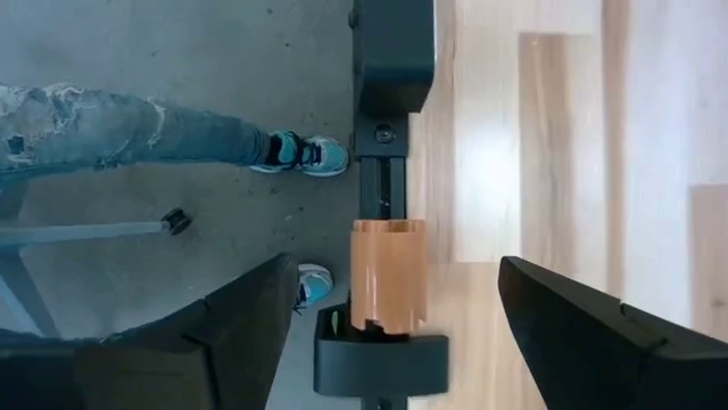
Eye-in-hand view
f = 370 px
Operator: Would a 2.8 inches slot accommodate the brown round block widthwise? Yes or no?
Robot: Yes.
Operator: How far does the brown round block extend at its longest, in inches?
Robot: 1.7 inches.
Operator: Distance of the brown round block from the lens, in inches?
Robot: 5.7 inches.
